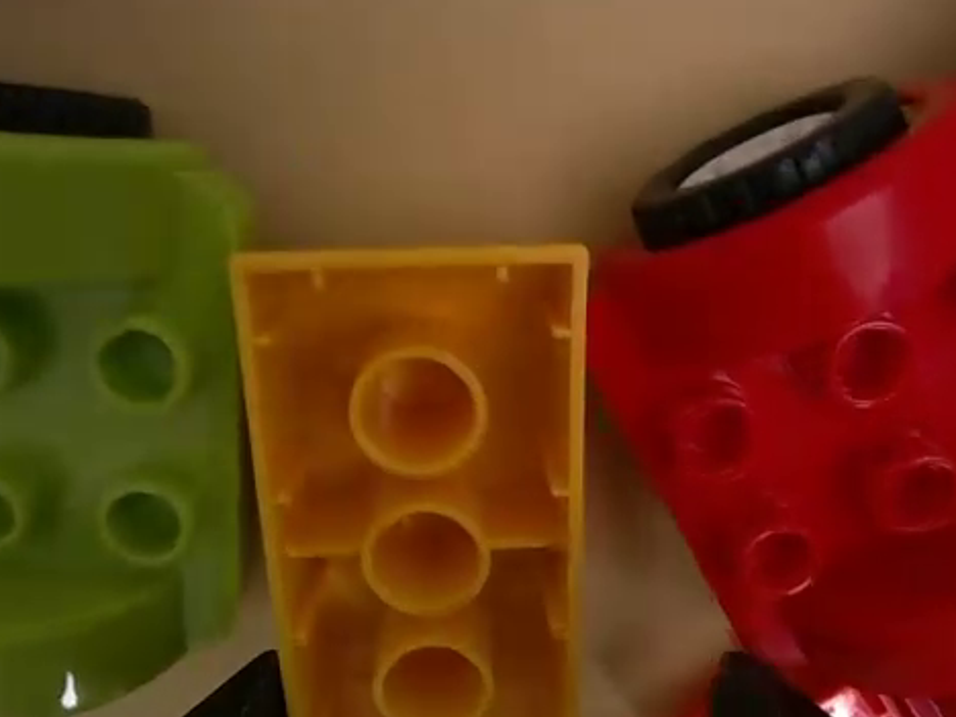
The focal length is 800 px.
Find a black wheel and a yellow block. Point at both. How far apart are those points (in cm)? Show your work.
Black wheel: pixel (771, 166), depth ≈ 7.3 cm
Yellow block: pixel (427, 626), depth ≈ 8.9 cm
Difference across the image ≈ 5.7 cm
Depth difference = 8.9 - 7.3 = 1.6 cm
Straight-line distance = sqrt(difference across the image^2 + depth difference^2) = sqrt(5.7^2 + 1.6^2) = 5.9 cm
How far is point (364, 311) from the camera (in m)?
0.079
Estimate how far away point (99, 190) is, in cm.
6.8
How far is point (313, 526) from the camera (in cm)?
8.5
